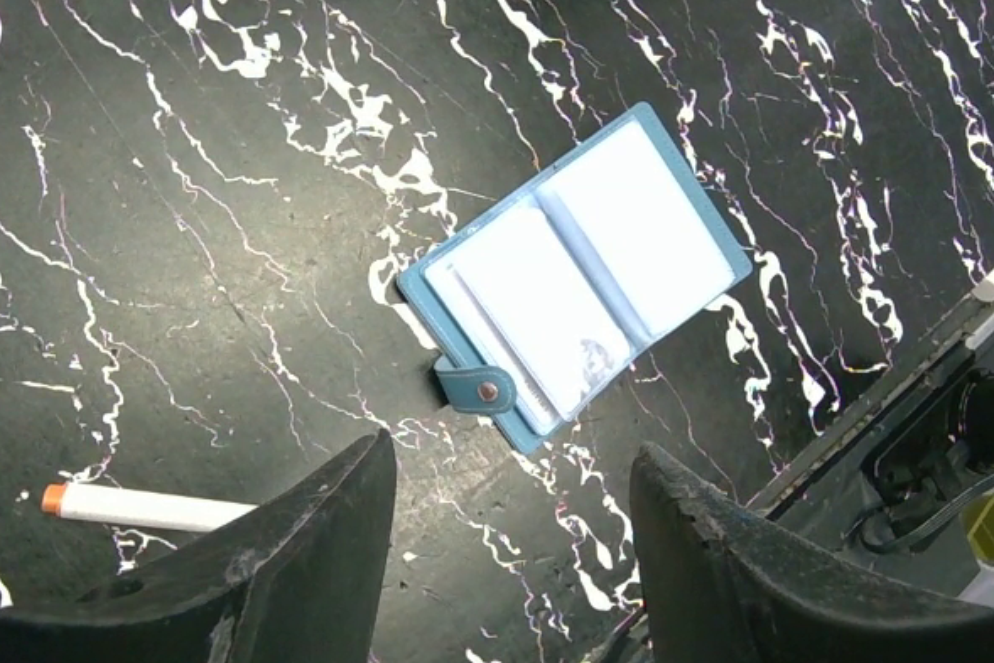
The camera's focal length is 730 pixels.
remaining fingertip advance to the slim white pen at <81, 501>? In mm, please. 51 mm
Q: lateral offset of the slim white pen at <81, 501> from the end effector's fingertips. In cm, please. 16.0 cm left
